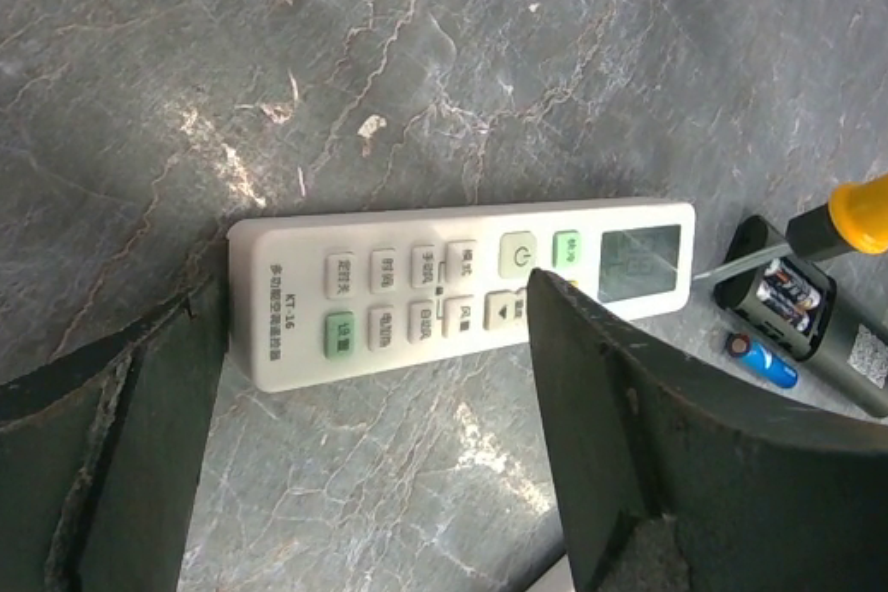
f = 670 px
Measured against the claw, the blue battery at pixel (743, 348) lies right.
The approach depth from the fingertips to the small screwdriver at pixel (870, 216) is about 21 millimetres.
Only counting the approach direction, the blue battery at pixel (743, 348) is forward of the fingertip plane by 42 millimetres.
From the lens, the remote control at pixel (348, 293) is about 150 millimetres away.
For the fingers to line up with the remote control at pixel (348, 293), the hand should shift 6 millimetres left.
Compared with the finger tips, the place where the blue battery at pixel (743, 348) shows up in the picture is lower.
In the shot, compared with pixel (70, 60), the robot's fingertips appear lower.
